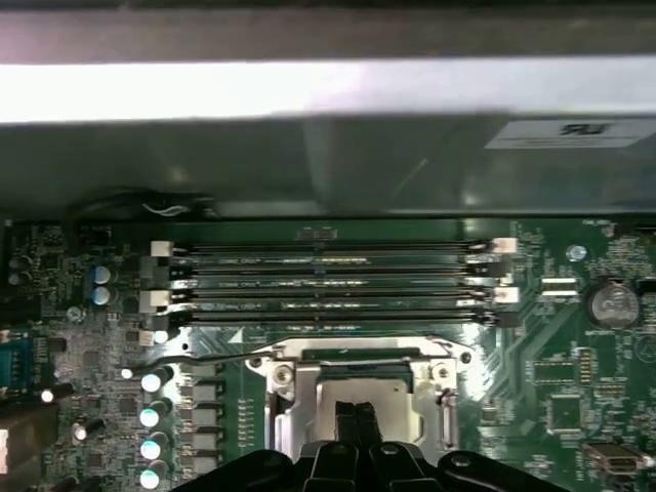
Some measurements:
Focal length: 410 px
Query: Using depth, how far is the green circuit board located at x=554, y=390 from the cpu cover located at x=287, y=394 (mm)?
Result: Around 120 millimeters, point to point.
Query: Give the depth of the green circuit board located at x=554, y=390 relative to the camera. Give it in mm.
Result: 182 millimeters, roughly.
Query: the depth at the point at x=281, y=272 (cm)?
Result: Maybe 18.2 centimeters.
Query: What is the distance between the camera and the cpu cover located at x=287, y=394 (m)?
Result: About 0.178 meters from the camera.
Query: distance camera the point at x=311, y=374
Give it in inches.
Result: I'd say 6.6 inches.
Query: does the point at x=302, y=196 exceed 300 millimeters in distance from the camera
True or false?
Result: False
